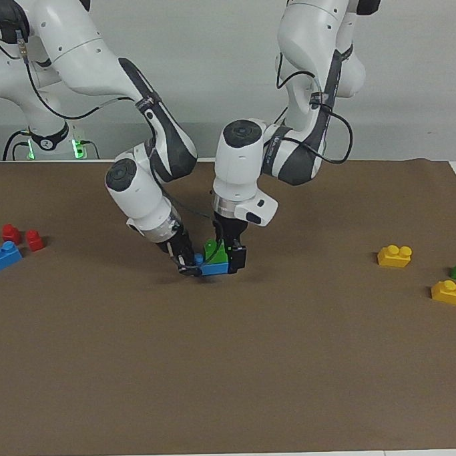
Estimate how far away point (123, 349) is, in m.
0.901
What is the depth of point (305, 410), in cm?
83.3
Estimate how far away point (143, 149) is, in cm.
83.3
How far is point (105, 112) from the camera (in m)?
1.861
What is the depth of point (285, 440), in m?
0.795
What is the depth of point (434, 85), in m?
1.814
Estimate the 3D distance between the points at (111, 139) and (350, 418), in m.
1.569
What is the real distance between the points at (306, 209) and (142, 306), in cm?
52.9
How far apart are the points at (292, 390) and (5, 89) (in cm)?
103.0
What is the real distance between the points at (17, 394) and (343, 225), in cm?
89.1
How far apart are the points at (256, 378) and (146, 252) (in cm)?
40.2
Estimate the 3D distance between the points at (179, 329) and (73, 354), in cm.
24.0
